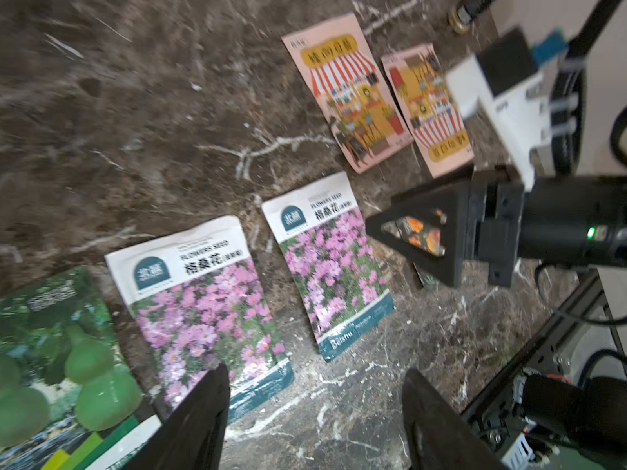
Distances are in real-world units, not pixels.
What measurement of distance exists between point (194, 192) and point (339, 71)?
8.81 inches

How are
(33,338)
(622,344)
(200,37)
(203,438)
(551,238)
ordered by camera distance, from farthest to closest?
1. (622,344)
2. (200,37)
3. (33,338)
4. (551,238)
5. (203,438)

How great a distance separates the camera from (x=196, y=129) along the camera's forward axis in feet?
0.846

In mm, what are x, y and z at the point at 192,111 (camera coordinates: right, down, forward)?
(-119, -114, 258)

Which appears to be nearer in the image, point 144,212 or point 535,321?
point 144,212

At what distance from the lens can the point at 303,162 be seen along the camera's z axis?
299 millimetres

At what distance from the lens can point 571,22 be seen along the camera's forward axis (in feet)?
1.457

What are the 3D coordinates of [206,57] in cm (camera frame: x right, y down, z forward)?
(-11.0, -17.0, 26.8)

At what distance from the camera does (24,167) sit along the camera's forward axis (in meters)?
0.205

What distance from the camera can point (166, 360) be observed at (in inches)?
8.68

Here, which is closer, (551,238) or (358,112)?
(551,238)

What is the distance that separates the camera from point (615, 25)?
16.12 inches

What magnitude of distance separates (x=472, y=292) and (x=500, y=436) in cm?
18.2

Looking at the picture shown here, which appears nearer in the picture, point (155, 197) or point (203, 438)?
point (203, 438)

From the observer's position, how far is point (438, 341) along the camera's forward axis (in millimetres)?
353

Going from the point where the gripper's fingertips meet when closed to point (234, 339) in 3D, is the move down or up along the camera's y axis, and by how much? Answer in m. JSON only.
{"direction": "down", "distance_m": 0.041}

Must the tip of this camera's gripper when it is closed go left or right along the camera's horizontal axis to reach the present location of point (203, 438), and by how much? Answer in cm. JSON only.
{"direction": "left", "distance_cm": 3.2}

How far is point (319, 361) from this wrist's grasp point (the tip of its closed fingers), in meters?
0.206

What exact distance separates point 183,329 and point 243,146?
6.90 inches

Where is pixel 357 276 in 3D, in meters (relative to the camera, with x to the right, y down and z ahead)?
(0.050, 0.045, 0.306)

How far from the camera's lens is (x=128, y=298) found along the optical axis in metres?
0.217

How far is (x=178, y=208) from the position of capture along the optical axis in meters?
0.245

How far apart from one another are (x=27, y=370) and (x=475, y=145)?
0.570m

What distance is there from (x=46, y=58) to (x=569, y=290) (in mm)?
783

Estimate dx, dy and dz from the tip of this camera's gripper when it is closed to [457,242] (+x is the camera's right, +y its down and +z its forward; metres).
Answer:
(0.093, -0.046, 0.074)

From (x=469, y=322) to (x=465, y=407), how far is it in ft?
0.352

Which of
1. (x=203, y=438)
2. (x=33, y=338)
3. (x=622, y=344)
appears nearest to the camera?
(x=203, y=438)
